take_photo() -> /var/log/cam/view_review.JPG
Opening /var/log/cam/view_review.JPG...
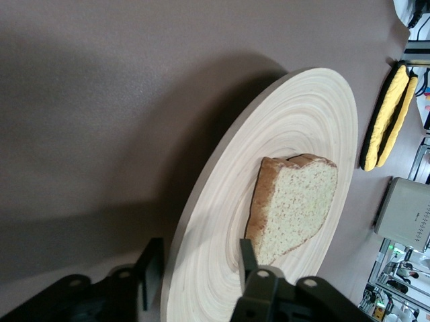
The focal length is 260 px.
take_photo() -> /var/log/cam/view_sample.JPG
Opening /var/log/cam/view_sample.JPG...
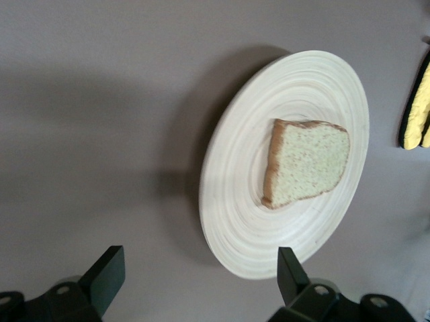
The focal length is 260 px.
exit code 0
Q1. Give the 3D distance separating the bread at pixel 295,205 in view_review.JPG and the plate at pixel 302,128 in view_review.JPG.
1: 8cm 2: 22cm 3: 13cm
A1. 1

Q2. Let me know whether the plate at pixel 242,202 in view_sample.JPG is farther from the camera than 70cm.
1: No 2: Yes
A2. 1

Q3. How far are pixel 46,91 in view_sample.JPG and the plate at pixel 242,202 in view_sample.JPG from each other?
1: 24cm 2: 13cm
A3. 1

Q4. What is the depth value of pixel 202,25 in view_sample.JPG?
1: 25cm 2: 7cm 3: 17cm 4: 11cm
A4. 1

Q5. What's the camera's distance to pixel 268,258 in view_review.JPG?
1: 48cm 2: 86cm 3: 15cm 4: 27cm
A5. 4

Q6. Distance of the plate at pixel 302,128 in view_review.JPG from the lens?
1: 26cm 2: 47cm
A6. 1

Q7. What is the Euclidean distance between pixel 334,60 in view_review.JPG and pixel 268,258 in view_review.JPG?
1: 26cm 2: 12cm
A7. 1

